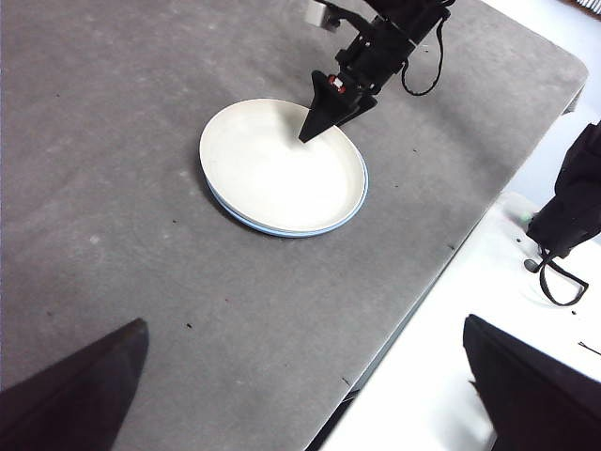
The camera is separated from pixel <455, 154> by 25 inches.
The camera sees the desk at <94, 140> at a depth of 20 inches.
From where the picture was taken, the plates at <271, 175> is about 21 inches away.
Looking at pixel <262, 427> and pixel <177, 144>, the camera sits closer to pixel <262, 427>.
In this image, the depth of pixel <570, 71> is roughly 32 inches.
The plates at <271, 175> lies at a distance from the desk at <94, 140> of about 8 inches.
